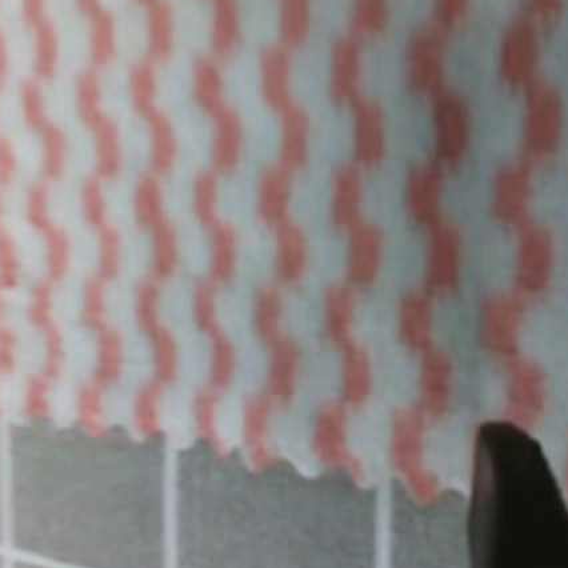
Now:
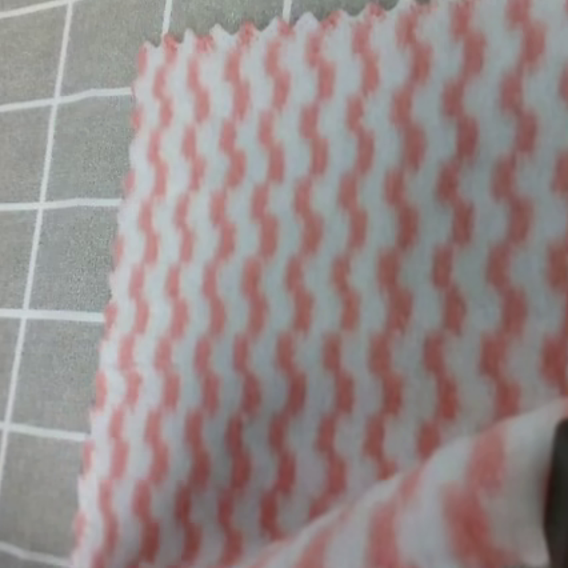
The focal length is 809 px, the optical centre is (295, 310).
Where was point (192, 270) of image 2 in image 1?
out of view
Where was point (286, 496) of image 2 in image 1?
[48, 74]
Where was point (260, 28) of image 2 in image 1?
out of view
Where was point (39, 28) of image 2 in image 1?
out of view
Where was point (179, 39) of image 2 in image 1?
out of view
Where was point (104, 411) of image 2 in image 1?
out of view
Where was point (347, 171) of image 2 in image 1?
out of view
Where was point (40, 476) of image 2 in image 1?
out of view
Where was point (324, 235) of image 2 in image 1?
out of view
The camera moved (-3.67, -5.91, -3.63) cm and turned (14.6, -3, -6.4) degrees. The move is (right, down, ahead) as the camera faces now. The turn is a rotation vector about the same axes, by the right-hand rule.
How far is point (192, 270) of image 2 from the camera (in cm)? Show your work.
In image 1: out of view, so can't triangulate
Depth ≈ 24.5 cm
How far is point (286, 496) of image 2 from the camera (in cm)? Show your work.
In image 1: (48, 74)
Lens distortion: small
Without the rotation = (48, 74) rotated by (-14.6, 3, 6.4) degrees = (118, 266)
Disparity in y = 266 - 496 = -230 px
Pixels from centre = 266 - 310 = -44 px
Depth = (focal length × move down - pixels from centre × move ahead) / disparity = (809 × (-5.91) - (-44) × (-3.63)) / (-230) = (-4781.19 - 159.72) / (-230) = -4940.91 / (-230) = 21.5 cm
